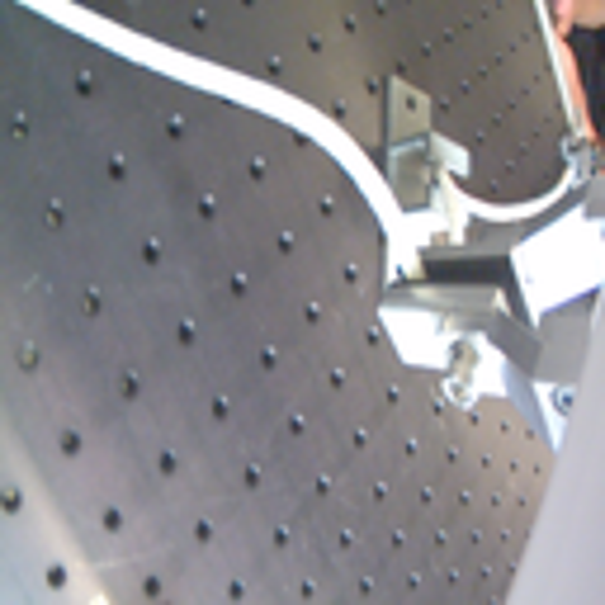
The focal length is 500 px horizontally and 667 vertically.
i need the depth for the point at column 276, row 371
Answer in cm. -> I'd estimate 19.3 cm.
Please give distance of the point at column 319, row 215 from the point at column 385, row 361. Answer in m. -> It's about 0.061 m.
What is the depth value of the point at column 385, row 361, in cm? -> 22.7 cm, roughly.
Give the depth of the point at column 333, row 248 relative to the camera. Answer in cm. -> 21.1 cm, roughly.
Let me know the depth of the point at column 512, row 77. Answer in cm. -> Roughly 30.7 cm from the viewpoint.
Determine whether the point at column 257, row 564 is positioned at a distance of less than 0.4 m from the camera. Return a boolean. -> True
